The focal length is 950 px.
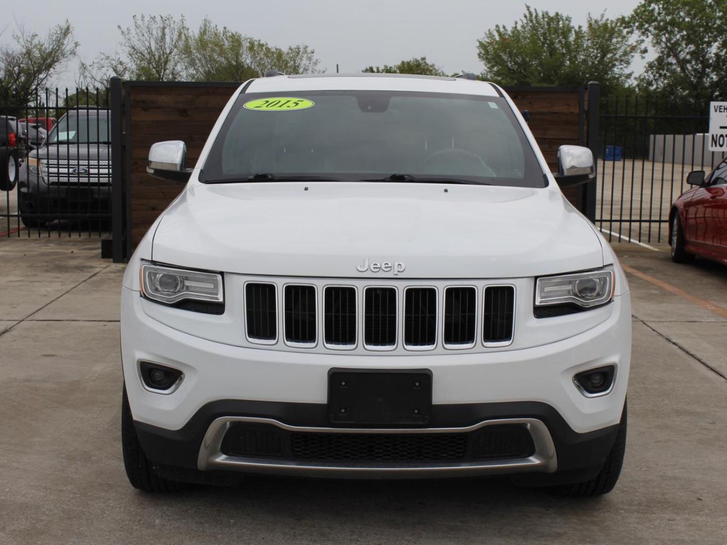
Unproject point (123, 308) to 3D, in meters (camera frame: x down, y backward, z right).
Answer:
(0.13, -3.51, -0.88)

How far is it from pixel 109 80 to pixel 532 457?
8.47m

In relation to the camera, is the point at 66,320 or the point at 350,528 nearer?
the point at 350,528

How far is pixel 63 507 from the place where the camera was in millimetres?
3792

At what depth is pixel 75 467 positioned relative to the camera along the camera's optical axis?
167 inches

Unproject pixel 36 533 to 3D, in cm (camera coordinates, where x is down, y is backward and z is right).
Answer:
(97, -354, -121)

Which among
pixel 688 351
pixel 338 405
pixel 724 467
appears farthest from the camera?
pixel 688 351

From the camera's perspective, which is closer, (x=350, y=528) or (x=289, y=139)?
(x=350, y=528)

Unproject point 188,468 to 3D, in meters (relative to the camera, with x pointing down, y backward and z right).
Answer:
(0.70, -3.38, -0.62)

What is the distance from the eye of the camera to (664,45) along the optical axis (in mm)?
62078

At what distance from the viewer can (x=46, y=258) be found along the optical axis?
11166mm

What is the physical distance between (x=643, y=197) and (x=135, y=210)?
1569 centimetres

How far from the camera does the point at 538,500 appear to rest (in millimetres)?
3900

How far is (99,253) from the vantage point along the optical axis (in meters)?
11.7

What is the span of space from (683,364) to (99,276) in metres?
6.01

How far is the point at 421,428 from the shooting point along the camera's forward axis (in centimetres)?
317

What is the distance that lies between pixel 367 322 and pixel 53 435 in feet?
7.29

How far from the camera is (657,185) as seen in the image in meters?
28.0

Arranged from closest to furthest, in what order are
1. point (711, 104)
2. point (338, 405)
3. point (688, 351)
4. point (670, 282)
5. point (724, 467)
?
1. point (338, 405)
2. point (724, 467)
3. point (688, 351)
4. point (670, 282)
5. point (711, 104)

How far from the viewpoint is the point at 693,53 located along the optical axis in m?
61.1

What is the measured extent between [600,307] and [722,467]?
1437 millimetres

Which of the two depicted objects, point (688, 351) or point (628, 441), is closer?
point (628, 441)

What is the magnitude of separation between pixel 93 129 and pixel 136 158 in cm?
398
